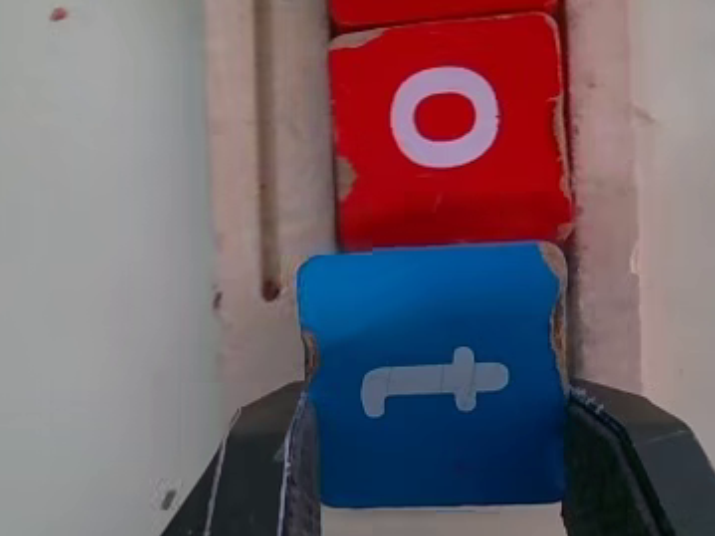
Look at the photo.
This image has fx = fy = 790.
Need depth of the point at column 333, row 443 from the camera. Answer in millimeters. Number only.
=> 94
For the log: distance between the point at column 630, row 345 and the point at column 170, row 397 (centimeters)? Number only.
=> 6.7
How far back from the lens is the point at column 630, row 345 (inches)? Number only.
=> 4.2
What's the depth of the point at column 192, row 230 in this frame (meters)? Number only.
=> 0.118
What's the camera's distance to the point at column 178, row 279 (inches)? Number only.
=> 4.6
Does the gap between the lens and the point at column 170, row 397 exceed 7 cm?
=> Yes.
